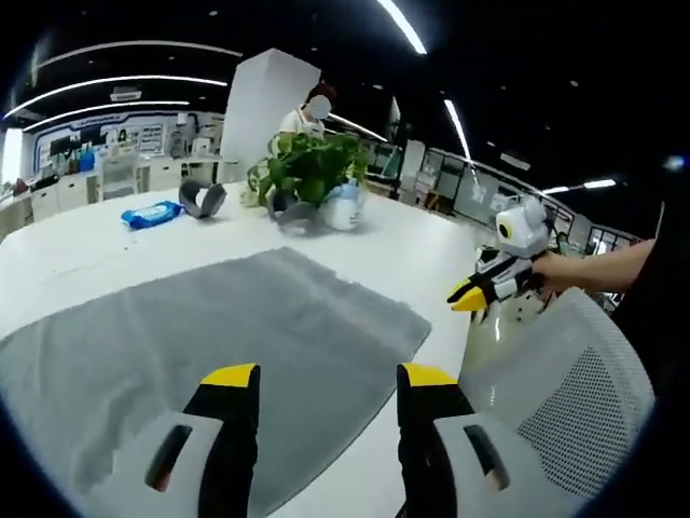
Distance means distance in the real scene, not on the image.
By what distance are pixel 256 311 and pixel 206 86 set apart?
6.162 metres

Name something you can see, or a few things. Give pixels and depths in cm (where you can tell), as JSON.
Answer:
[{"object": "blue packet", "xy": [151, 214], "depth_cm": 45.1}, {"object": "potted plant", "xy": [307, 173], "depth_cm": 60.0}, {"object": "white table", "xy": [97, 243]}]

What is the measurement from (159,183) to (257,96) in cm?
180.5

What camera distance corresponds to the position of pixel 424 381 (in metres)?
0.088

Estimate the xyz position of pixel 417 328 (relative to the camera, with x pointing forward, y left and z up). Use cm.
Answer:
(33.2, -12.5, -10.3)

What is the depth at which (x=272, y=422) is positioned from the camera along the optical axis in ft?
0.516

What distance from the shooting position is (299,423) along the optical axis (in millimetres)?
163

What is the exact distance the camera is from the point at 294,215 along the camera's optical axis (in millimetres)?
558

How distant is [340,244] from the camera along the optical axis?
1.902 feet

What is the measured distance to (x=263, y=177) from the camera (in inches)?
25.38

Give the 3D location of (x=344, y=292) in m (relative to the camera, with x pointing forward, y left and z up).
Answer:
(0.381, -0.011, -0.051)

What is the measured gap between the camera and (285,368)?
0.218 m

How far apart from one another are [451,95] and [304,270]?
412.1cm

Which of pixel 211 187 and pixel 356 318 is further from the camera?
pixel 211 187

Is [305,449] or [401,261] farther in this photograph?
[401,261]

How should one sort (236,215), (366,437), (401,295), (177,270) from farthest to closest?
(236,215), (401,295), (177,270), (366,437)

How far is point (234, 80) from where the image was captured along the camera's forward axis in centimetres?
271.1

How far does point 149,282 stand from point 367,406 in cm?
35.3
